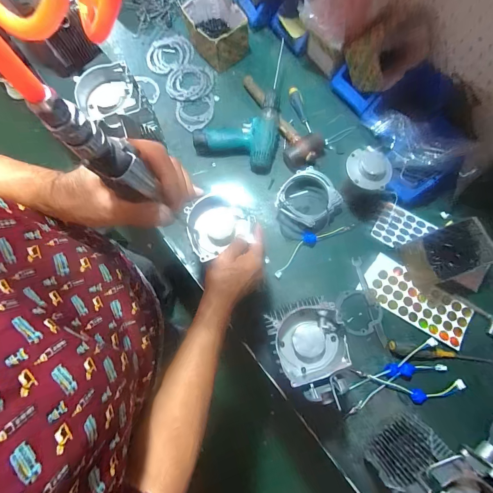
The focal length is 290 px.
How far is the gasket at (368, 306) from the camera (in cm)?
65.6
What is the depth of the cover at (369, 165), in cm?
60.5
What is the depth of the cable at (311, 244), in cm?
68.7
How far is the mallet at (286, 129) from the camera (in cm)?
73.7
